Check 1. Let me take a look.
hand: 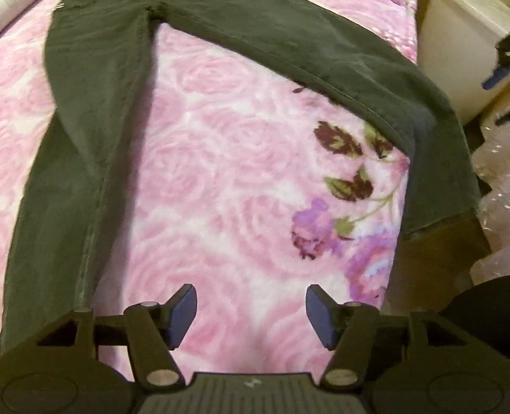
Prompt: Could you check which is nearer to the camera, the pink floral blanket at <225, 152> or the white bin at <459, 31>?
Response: pink floral blanket

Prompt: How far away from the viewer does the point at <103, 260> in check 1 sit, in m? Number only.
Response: 0.247

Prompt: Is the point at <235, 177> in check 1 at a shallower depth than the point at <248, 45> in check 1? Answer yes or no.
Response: Yes

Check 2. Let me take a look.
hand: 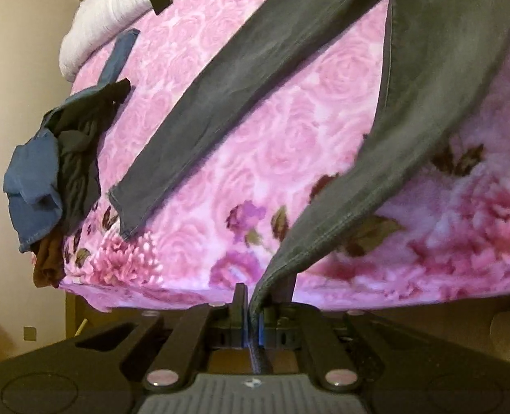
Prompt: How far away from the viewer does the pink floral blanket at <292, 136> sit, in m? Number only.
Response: 0.394

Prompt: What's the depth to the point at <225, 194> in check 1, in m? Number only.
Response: 0.290

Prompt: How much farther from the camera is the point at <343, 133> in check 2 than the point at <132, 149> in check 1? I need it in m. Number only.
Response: 0.048

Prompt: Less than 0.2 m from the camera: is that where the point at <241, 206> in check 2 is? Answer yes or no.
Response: No

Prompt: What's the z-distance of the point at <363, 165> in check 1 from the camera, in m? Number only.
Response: 0.311

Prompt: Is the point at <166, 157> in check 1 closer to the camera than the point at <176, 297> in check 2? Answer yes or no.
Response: Yes

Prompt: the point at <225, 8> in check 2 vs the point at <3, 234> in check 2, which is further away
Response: point at <3, 234> in check 2

